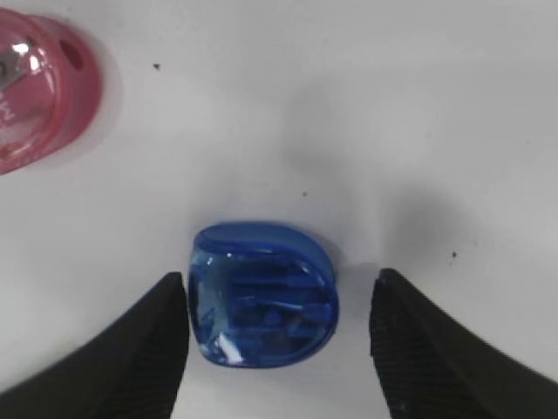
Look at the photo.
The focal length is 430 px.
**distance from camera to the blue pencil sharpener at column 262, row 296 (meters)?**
Around 0.112 m.

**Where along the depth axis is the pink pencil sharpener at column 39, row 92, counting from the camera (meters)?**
Around 0.104 m.

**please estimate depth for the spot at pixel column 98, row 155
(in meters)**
Around 0.122 m.

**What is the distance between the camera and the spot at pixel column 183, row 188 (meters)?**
Around 0.122 m.

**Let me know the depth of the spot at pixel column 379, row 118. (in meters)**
Around 0.114 m.

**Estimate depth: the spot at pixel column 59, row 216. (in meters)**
Around 0.127 m.

